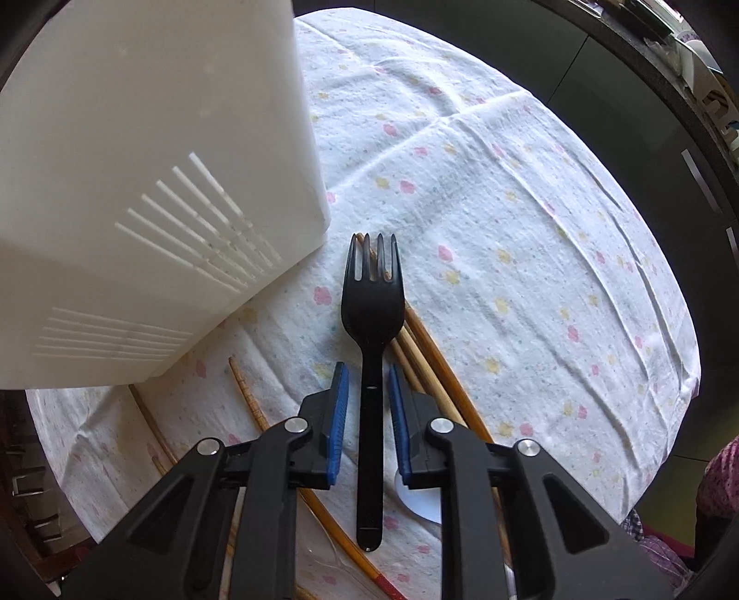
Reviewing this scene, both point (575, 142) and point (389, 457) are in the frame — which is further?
point (575, 142)

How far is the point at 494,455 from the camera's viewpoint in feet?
0.219

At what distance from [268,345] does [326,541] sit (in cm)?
11.3

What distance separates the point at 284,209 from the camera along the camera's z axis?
8.8cm

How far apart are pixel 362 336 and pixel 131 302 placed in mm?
90

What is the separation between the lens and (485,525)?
42mm

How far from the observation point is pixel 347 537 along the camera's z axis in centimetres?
11.0

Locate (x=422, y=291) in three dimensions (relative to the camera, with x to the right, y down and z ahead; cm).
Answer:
(2.7, -0.6, 13.7)

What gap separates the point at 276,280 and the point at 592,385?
0.192m

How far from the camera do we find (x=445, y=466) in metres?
0.064

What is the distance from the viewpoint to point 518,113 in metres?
0.162

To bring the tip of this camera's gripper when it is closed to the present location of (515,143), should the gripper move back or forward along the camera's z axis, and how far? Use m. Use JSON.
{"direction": "forward", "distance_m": 0.026}

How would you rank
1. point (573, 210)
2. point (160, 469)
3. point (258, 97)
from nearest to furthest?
point (258, 97) → point (160, 469) → point (573, 210)

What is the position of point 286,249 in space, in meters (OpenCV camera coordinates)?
(-0.034, -0.022, 0.114)

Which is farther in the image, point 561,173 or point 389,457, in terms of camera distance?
point 561,173

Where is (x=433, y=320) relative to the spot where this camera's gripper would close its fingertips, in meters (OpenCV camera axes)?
(0.032, -0.026, 0.004)

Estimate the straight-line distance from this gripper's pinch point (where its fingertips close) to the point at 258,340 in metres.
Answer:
0.055

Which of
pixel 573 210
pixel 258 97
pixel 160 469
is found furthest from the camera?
pixel 573 210

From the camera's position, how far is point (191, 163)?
0.151 ft

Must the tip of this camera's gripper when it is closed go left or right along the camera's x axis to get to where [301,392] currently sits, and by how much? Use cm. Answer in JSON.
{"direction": "left", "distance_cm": 3.1}

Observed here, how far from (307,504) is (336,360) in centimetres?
7.8

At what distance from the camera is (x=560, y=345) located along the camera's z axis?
132 millimetres

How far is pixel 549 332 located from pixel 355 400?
110mm

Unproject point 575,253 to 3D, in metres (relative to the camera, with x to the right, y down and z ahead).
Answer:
(0.131, -0.031, 0.141)

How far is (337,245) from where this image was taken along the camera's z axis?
140 mm

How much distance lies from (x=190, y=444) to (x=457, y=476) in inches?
5.52

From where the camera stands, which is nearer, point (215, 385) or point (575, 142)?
point (215, 385)
